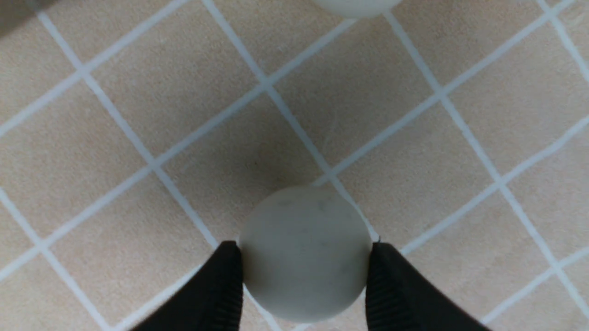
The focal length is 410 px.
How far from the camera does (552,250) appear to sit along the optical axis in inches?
6.08

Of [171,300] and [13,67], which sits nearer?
[171,300]

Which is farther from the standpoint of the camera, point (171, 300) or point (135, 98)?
point (135, 98)

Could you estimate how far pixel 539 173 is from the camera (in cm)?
15.2

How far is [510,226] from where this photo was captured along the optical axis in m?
0.153

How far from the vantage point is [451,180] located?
5.94 inches

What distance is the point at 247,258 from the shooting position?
0.114 metres

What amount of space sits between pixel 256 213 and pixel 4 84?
100 millimetres

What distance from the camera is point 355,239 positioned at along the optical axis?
11.3 cm

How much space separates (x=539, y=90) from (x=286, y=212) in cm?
10.6

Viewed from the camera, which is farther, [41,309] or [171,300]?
[41,309]

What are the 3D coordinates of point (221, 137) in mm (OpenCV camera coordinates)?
(-26, -12, 146)

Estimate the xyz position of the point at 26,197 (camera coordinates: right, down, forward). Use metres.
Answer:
(-0.093, 0.009, 0.143)

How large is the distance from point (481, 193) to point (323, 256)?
0.076 meters

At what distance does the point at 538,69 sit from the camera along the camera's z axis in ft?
0.492

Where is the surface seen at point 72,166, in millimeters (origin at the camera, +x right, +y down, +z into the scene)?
(-77, -2, 144)

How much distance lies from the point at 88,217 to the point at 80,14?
6.9cm

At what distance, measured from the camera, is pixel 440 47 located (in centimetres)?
14.8

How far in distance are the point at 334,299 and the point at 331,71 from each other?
0.078 m

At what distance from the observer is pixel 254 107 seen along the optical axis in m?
0.146

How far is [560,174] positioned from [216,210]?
126 mm
